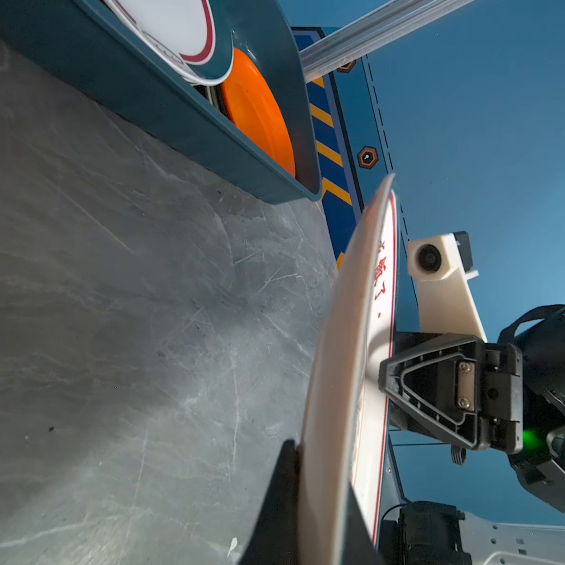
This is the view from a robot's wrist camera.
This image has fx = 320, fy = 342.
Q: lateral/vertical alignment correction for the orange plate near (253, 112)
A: 6.0 centimetres to the left, then 8.3 centimetres up
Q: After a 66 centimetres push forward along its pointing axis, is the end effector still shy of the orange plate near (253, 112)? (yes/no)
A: No
